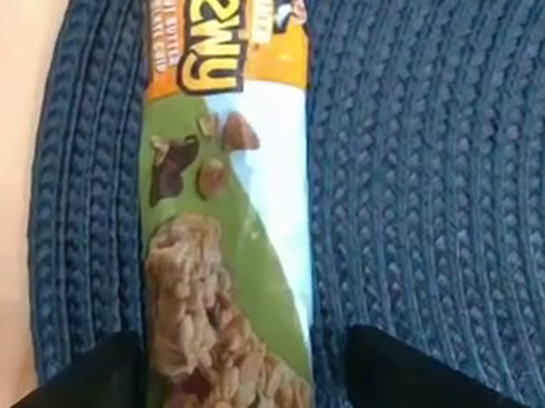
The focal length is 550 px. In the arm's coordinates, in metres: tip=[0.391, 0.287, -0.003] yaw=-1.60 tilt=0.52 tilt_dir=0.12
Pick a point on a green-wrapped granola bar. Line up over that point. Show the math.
Green-wrapped granola bar: at (227, 289)
Spot straight below the gripper: (247, 348)
Error right in the picture ~ -0.003 m
Error up in the picture ~ 0.010 m
Picture right, in the arm's axes = (cos(yaw), sin(yaw)) = (cos(-1.60), sin(-1.60)) = (-0.029, -1.000)
Picture up, in the arm's axes = (-sin(yaw), cos(yaw)) = (1.000, -0.029)
Move = error right * picture right + error up * picture up = -0.003 * (-0.029, -1.000) + 0.010 * (1.000, -0.029) = (0.010, 0.003) m
New position = tip + move = (0.391, 0.287) + (0.010, 0.003) = (0.401, 0.290) m
Distance to move = sqrt(0.010**2 + 0.003**2) = 0.010 m
Lined up before moving (within 0.02 m)? 0.010 < 0.02, so yes
